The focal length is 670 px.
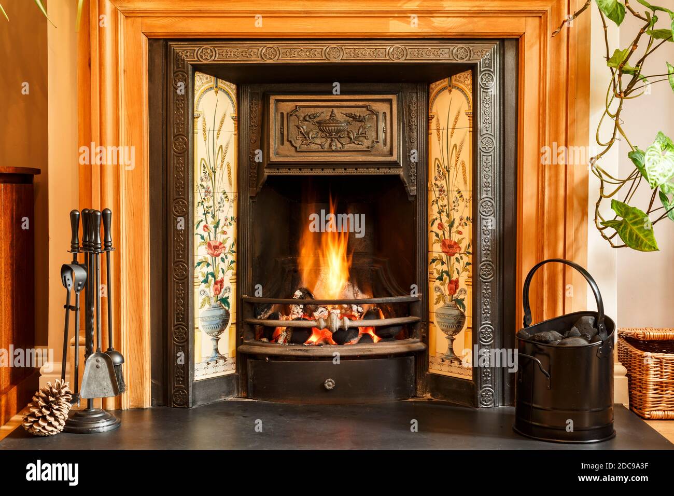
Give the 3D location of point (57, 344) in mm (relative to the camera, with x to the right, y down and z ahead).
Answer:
(-1149, 395, 2754)

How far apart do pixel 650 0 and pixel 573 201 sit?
1118 mm

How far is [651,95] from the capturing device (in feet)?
10.2

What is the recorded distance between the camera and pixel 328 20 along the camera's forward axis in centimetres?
257

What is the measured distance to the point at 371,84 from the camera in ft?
9.14

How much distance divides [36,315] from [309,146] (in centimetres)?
148

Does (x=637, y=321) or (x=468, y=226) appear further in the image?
(x=637, y=321)

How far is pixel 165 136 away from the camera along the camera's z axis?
8.61 ft

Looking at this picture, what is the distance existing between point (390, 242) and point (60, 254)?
138cm

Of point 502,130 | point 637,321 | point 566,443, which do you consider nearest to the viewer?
point 566,443

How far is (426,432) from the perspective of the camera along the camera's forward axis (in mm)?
2340

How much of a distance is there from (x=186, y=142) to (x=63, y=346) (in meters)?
0.89

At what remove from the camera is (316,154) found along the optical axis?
8.91 ft

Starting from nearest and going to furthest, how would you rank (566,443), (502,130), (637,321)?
(566,443) → (502,130) → (637,321)

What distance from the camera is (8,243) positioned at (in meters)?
2.76

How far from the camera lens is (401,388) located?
2.78 meters

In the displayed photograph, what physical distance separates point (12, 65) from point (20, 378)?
1.40 meters

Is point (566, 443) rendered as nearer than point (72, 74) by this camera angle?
Yes

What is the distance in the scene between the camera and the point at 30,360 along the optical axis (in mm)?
2943

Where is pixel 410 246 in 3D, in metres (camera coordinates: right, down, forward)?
(0.31, -0.01, 2.85)

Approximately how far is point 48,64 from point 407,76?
1414 millimetres

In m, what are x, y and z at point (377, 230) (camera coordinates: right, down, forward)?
(0.18, -0.08, 3.01)

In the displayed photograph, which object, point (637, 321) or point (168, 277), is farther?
point (637, 321)
